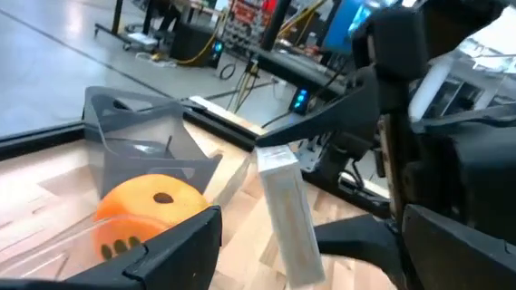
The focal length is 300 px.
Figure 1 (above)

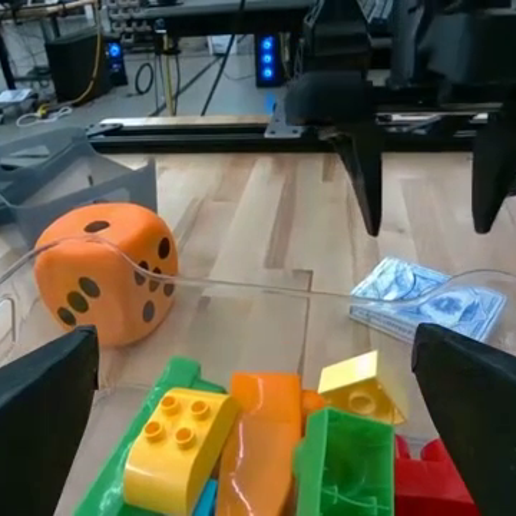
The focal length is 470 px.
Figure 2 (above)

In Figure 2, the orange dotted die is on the left.
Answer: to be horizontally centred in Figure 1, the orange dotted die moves right.
